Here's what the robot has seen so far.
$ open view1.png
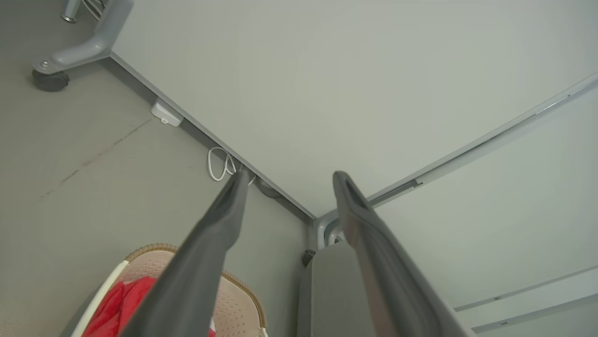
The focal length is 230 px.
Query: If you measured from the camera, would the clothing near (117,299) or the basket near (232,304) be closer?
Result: Should be the clothing.
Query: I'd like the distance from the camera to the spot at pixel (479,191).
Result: 83.3 cm, roughly.
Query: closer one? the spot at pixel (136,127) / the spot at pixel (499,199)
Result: That would be the spot at pixel (136,127).
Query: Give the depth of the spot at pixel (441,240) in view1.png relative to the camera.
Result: The camera is 100.7 cm from the spot at pixel (441,240) in view1.png.
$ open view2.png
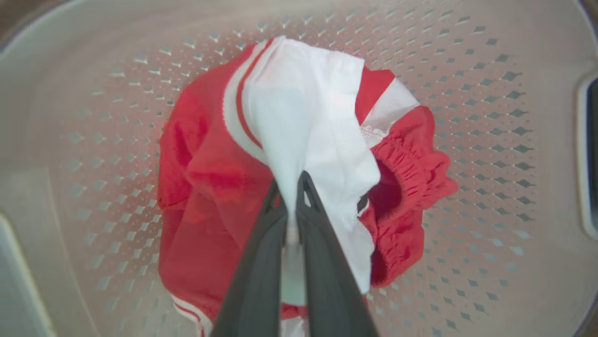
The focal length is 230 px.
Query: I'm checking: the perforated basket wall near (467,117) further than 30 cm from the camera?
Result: no
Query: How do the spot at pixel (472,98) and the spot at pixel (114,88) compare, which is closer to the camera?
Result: I'd say the spot at pixel (114,88).
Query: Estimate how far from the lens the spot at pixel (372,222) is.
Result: Somewhere near 16.0 cm.
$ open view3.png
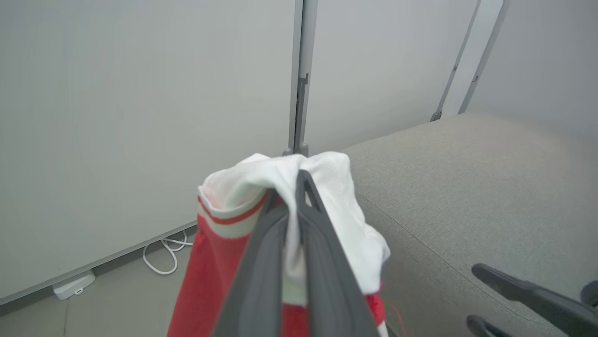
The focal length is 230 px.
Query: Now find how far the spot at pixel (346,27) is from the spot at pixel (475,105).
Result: Looks like 95.6 cm.
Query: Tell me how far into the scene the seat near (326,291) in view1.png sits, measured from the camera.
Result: Maybe 61.4 cm.
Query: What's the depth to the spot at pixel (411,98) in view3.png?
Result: Depth: 116.6 cm.
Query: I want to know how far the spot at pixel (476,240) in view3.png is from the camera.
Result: The spot at pixel (476,240) in view3.png sits about 37.1 cm away.
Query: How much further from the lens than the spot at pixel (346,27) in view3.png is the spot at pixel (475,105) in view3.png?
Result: Something like 49.1 cm.
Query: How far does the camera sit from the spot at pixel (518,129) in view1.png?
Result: It's about 68.8 cm away.
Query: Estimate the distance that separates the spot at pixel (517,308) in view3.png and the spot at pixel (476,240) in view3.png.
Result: It's about 10.3 cm.
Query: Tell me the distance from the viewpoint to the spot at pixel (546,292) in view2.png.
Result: 13.9 cm or so.
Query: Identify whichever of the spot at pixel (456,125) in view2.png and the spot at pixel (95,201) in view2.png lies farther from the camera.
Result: The spot at pixel (456,125) in view2.png is deeper.
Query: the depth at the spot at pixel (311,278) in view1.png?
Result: It's roughly 68.9 cm from the lens.
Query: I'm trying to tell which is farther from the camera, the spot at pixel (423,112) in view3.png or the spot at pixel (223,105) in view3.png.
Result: The spot at pixel (423,112) in view3.png is more distant.
